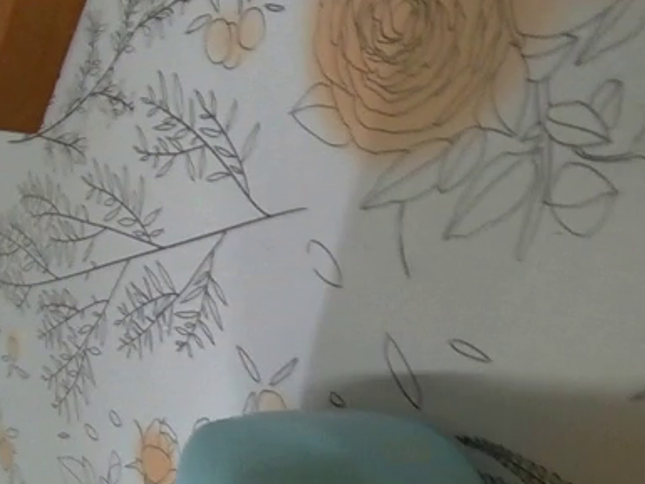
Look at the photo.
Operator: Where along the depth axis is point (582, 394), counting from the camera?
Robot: 3.4 inches.
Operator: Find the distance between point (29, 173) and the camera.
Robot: 8.2 inches.
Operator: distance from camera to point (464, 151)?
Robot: 3.9 inches.
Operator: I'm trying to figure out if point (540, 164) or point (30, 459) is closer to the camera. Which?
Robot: Point (540, 164).
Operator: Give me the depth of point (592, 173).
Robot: 3.4 inches.
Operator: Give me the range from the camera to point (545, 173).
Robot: 3.6 inches.
